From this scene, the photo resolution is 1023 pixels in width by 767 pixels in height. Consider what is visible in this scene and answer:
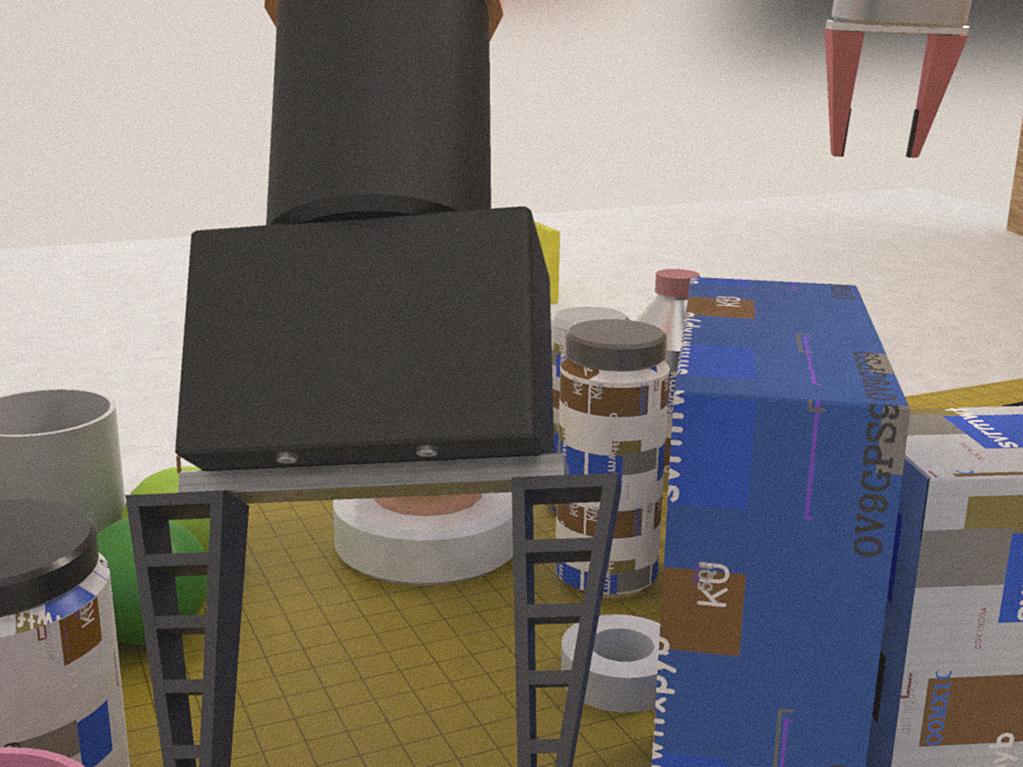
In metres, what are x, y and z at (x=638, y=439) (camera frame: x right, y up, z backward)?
(0.069, -0.030, -0.638)

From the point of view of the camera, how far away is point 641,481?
2.124 ft

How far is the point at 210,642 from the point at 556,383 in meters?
0.48

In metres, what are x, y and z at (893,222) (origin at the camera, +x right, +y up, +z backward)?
(1.795, 0.754, -5.523)

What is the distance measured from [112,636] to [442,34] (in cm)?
28.7

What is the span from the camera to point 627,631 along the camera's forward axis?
0.60 m

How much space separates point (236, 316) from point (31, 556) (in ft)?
0.67

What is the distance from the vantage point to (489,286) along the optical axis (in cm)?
28.0

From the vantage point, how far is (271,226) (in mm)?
292

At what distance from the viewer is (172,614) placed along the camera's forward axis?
29.4 centimetres

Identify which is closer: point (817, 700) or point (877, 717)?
point (817, 700)

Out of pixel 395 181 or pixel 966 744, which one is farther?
pixel 966 744

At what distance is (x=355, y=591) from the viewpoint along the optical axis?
677 millimetres

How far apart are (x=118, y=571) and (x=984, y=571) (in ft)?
1.31

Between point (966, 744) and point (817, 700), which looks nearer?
point (817, 700)

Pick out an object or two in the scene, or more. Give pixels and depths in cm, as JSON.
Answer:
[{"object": "box", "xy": [777, 527], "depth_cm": 34.8}]

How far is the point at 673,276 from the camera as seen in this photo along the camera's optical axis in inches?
31.37

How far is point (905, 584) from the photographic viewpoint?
0.42 meters
